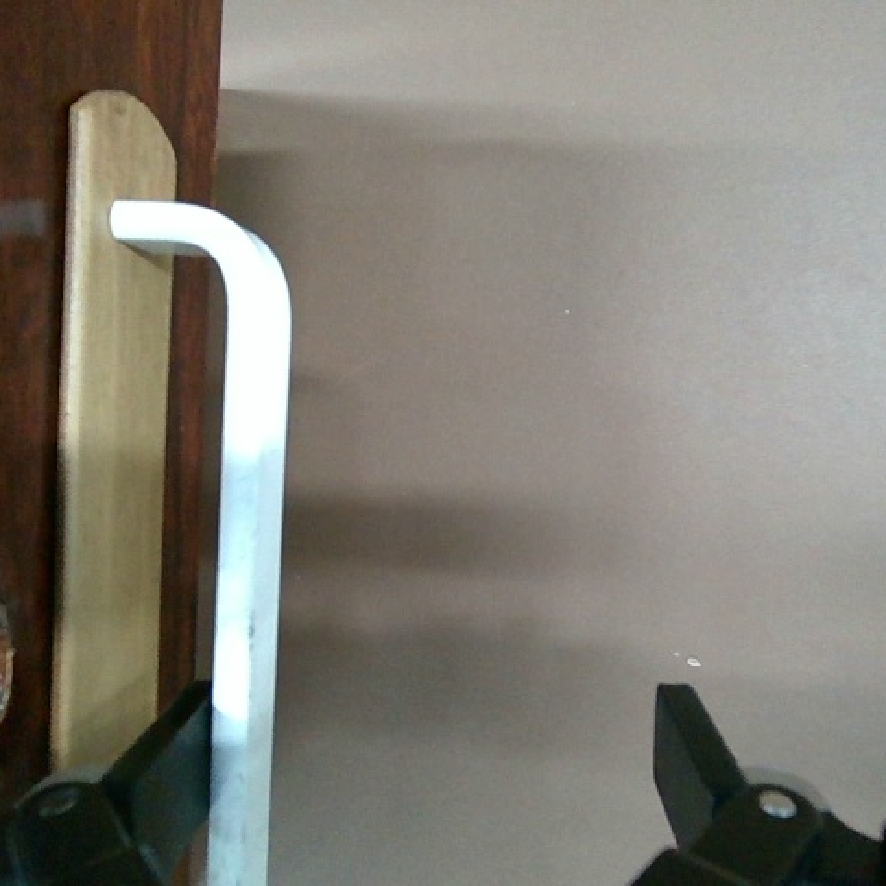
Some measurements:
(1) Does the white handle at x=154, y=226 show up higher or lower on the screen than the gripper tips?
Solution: In the camera image, the white handle at x=154, y=226 appears higher than the gripper tips.
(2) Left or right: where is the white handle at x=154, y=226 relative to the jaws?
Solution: Left, judging by the image.
